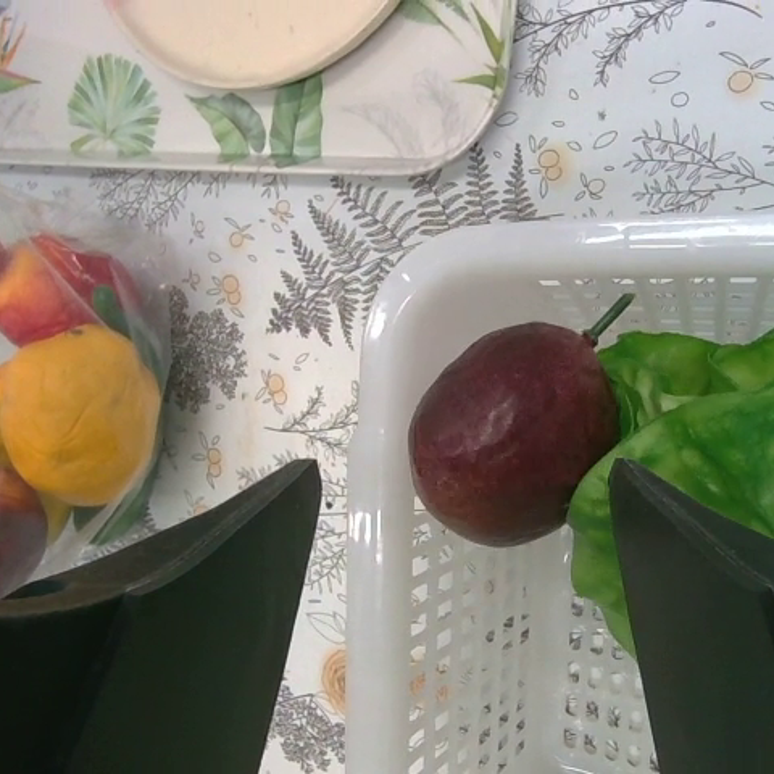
### How far must the jaws travel forward to reach the level of the patterned tray located at (60, 92)?
28.8 centimetres.

### How far apart sideways are the gripper tips and the patterned tray located at (60, 92), and in what direction?
Left by 23.8 centimetres.

### My fingers vs the white basket located at (487, 669): how far apart, left to right?
Right by 0.9 centimetres.

